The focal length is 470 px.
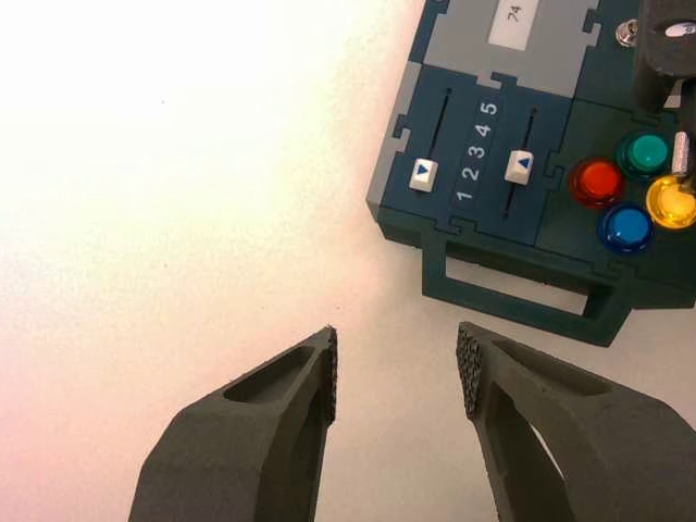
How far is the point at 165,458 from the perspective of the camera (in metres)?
0.073

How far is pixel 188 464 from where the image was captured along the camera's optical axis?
2.82 inches

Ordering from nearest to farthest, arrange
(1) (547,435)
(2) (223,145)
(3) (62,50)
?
1. (1) (547,435)
2. (2) (223,145)
3. (3) (62,50)

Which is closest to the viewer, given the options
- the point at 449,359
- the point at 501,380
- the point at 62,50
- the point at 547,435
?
the point at 547,435

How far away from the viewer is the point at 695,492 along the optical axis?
6.6 cm

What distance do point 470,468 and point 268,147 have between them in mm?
308

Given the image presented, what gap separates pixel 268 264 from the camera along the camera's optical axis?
39.6cm

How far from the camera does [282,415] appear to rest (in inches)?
3.26

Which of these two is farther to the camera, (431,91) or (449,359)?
(449,359)

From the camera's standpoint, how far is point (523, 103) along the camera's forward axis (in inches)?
11.58

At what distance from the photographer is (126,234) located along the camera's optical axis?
41.7cm

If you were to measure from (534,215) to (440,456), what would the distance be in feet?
0.653

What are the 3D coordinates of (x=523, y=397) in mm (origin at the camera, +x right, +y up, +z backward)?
(37, -28, -96)

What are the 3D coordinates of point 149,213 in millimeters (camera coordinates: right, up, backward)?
(-172, 41, -416)

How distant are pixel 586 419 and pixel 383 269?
1.003 ft

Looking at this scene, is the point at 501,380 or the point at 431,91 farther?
the point at 431,91

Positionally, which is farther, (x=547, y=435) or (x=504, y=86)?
(x=504, y=86)

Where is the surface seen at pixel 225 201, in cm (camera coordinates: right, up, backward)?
(-10.4, 5.1, -40.7)

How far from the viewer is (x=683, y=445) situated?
0.226ft

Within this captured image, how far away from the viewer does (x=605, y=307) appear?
0.275 metres

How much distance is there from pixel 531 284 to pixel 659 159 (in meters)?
0.127

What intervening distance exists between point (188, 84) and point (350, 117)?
0.150m

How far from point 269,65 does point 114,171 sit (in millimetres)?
165
